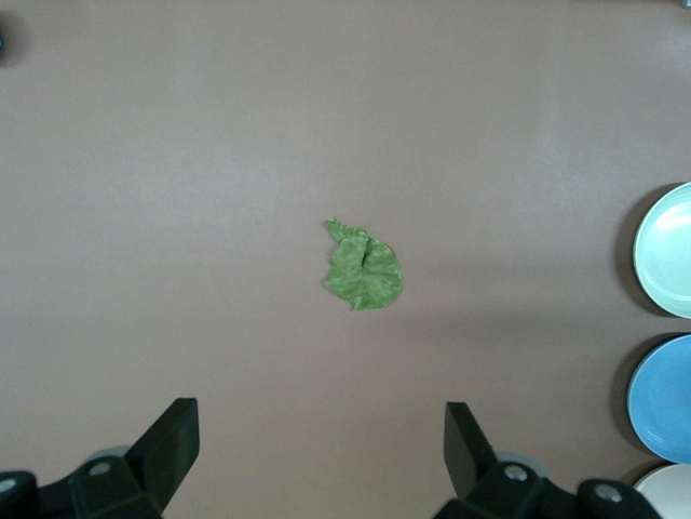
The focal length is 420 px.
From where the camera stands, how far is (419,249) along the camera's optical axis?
0.609m

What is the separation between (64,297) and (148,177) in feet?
0.729

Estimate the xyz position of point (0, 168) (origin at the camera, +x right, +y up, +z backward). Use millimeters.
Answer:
(-506, 139, -604)

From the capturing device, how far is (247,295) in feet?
2.026

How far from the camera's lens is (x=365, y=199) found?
60.3 cm

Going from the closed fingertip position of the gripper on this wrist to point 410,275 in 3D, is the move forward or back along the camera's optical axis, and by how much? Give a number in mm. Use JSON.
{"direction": "forward", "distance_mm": 449}

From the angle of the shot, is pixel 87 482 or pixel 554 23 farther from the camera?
pixel 554 23

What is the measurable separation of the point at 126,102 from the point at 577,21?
2.116 ft

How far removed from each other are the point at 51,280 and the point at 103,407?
0.677 ft

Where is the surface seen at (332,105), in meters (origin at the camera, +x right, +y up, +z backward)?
(-0.024, 0.225, -0.591)

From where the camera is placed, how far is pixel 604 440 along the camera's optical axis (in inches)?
24.94

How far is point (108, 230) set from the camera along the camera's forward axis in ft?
2.003

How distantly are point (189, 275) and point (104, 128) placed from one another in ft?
0.796

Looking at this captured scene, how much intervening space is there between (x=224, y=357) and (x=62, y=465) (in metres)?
0.311

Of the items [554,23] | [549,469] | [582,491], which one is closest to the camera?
[582,491]

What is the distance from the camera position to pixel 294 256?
0.612m

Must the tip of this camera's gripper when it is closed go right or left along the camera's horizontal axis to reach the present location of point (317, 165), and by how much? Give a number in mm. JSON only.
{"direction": "left", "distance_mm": 34}

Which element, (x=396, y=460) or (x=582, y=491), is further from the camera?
(x=396, y=460)

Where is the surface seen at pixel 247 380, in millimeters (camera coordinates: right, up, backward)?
(-152, -174, -629)

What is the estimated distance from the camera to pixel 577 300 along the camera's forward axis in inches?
24.18

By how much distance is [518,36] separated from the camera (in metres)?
0.581

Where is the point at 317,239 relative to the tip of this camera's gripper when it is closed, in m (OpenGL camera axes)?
(-0.035, 0.098, -0.445)

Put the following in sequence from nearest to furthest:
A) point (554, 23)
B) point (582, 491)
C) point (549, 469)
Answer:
point (582, 491) → point (554, 23) → point (549, 469)

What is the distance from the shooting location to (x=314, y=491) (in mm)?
645

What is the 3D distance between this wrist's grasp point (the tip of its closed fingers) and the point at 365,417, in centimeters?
50.0

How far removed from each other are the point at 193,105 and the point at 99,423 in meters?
0.500

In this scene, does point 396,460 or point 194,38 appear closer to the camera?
point 194,38
